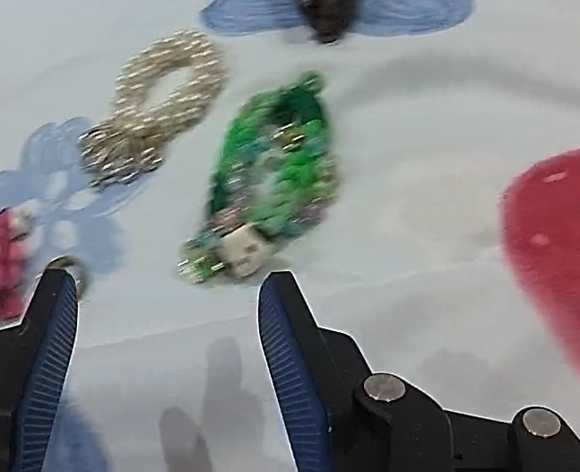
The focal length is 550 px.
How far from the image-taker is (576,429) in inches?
5.41

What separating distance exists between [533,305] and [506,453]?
87 mm

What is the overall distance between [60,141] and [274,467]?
197 millimetres

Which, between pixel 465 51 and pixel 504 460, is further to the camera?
pixel 465 51

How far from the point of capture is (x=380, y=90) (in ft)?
0.724

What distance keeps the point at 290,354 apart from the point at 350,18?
0.635 feet

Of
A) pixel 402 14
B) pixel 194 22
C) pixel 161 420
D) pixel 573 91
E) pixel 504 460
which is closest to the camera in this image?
pixel 504 460

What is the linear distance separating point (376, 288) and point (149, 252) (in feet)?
0.302

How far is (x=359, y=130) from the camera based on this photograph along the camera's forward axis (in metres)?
0.215

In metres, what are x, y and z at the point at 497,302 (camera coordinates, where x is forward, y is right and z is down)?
(0.163, 0.065, 0.022)

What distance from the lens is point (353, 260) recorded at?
186 mm

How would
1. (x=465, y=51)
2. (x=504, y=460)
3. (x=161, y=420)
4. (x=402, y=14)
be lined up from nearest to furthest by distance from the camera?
1. (x=504, y=460)
2. (x=161, y=420)
3. (x=465, y=51)
4. (x=402, y=14)

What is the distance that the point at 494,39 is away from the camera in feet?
0.706

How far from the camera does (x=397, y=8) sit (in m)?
0.240

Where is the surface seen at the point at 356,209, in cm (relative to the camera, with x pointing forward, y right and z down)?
(19.7, 2.4, -0.9)

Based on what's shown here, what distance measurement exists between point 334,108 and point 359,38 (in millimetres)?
41

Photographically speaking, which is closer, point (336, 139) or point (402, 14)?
point (336, 139)

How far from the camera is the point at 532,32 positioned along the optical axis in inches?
8.37

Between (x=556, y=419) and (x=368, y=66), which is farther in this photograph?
(x=368, y=66)

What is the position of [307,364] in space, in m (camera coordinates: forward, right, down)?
(0.095, 0.004, 0.022)

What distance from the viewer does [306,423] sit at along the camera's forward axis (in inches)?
3.52

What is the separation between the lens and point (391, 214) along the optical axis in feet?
0.632

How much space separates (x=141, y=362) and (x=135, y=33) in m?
0.200
